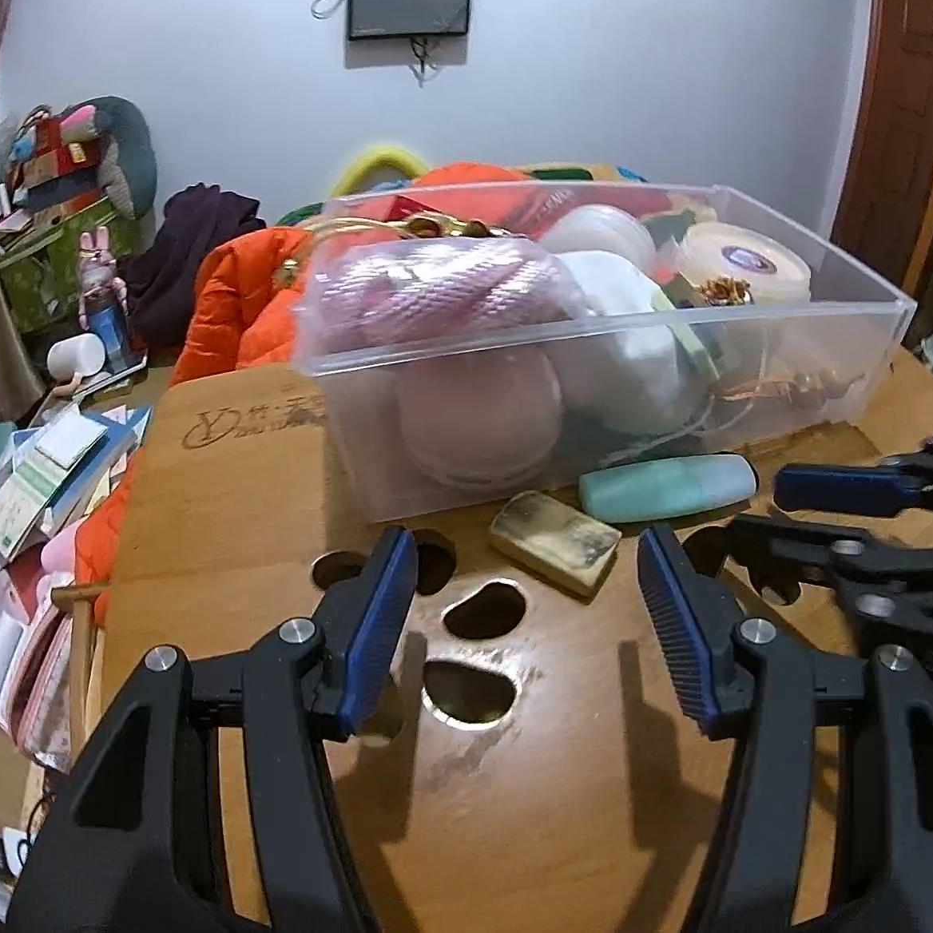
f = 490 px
- Length of the gold bar?
- That's around 40 mm.
- Is the gold bar small enough across to fit a 44 mm opening? Write 1 for yes and 0 for no.
- 1
- Taking depth into account, what's the distance between the desk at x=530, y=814 and the gold bar at x=556, y=542?
- My estimate is 82 mm.
